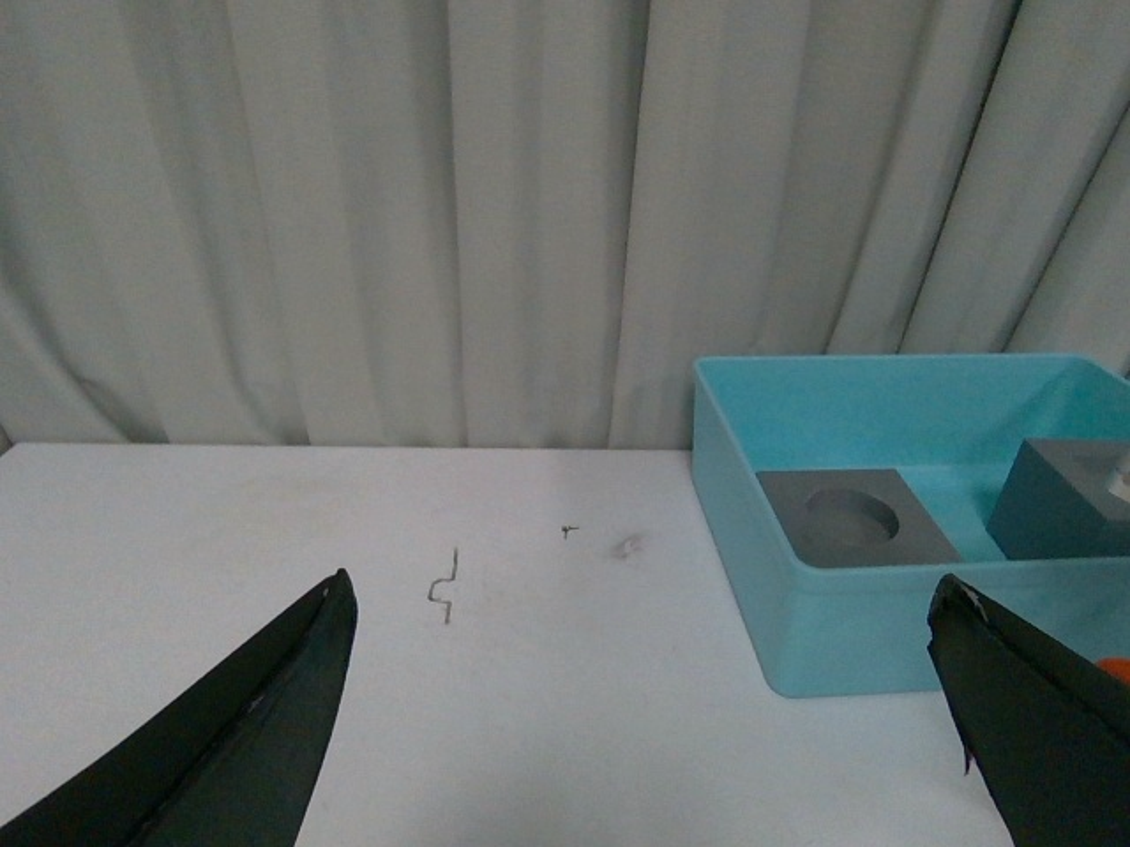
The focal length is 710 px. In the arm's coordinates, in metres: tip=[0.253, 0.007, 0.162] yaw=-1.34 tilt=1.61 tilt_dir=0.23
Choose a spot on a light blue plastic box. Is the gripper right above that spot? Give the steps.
Light blue plastic box: at (830, 646)
Where the gripper would land: below the picture
Offset right in the picture: about 0.138 m
Offset up in the picture: about 0.191 m
Picture right, in the arm's axes = (cos(yaw), sin(yaw)) = (cos(-1.34), sin(-1.34)) = (0.229, -0.973)
Picture up, in the arm's axes = (-sin(yaw), cos(yaw)) = (0.973, 0.229)
Move = offset right * picture right + offset up * picture up = 0.138 * (0.229, -0.973) + 0.191 * (0.973, 0.229) = (0.217, -0.091) m
Goal = tip + move = (0.253, 0.007) + (0.217, -0.091) = (0.470, -0.084) m
Length of the move = sqrt(0.217^2 + (-0.091)^2) = 0.235 m
Lined up (within 0.02 m)? 0.235 >= 0.02, so no
